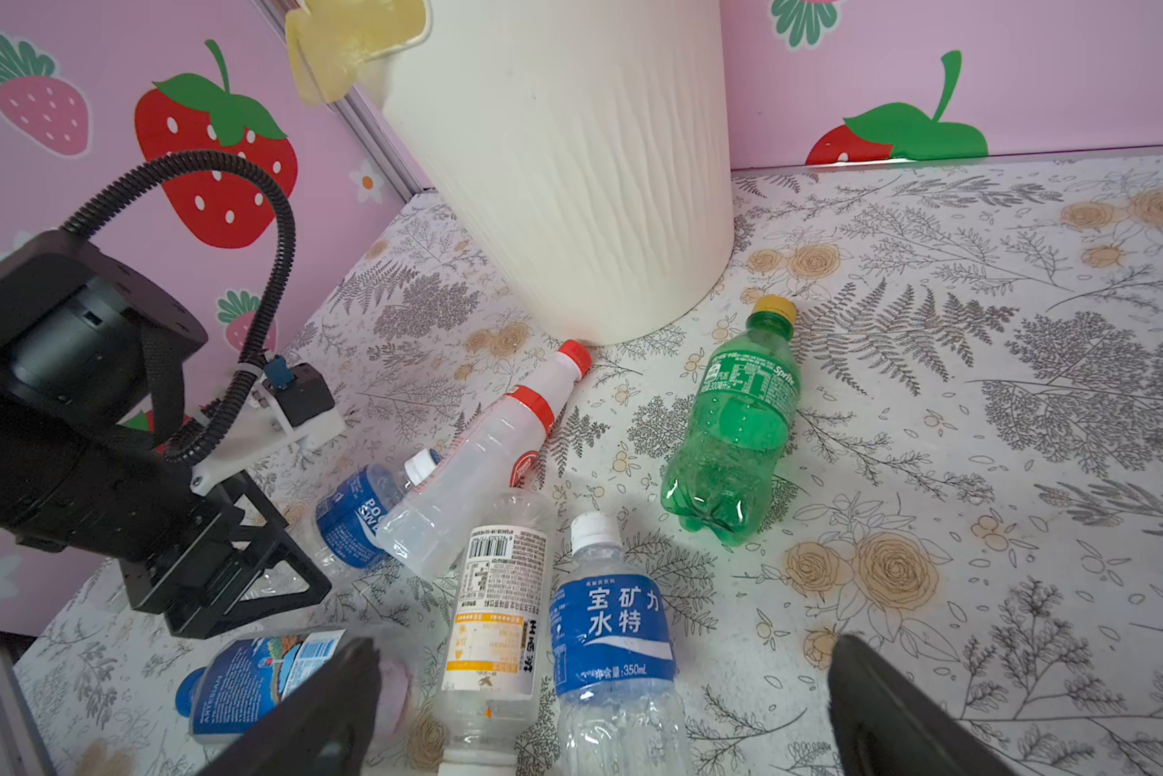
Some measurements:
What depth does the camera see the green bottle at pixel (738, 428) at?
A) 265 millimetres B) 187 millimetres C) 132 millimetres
A) 265 millimetres
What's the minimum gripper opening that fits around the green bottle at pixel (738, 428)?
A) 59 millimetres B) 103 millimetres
A) 59 millimetres
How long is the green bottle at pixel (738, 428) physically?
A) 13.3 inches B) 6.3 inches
B) 6.3 inches
